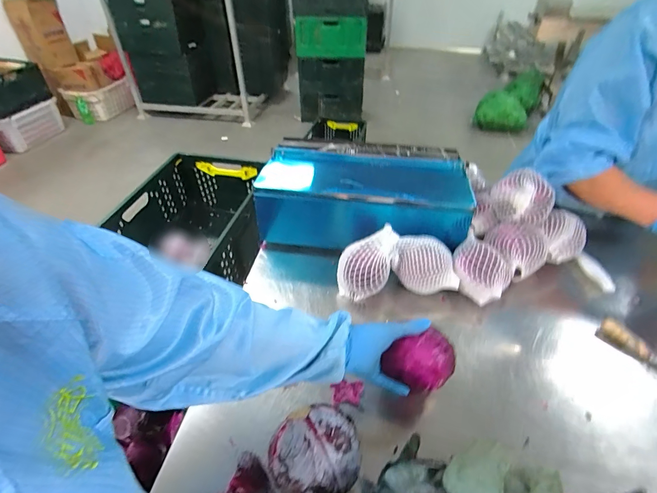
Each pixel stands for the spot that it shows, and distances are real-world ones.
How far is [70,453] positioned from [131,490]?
5.7 cm

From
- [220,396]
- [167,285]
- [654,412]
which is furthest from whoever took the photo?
[654,412]

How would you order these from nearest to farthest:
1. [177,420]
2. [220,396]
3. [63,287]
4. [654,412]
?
[63,287], [220,396], [654,412], [177,420]

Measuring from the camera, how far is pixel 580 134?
74.3 centimetres

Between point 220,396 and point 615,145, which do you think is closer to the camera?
point 220,396

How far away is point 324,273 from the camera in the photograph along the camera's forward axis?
0.828 meters

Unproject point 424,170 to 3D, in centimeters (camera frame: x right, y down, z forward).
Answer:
(24.2, -19.0, 86.9)

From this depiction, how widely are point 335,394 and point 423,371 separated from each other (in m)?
0.168

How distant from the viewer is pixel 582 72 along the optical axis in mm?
777

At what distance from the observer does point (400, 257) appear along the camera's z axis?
74.4 centimetres

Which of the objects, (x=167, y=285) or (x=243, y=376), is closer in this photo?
(x=167, y=285)

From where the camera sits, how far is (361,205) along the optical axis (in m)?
0.791

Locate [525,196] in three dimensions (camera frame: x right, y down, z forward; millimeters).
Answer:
(428, -109, 753)

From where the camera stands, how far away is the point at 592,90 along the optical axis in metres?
0.716

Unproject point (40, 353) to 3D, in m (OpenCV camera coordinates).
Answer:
(-0.181, 0.068, 0.219)

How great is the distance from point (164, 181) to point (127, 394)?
113.3 cm

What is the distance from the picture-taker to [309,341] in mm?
455

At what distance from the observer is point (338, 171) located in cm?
86.5

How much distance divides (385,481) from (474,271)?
1.514 feet

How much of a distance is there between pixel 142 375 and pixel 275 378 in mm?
156

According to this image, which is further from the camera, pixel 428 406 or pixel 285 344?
pixel 428 406

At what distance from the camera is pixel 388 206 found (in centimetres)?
77.6

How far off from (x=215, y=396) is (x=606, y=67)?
3.106 feet
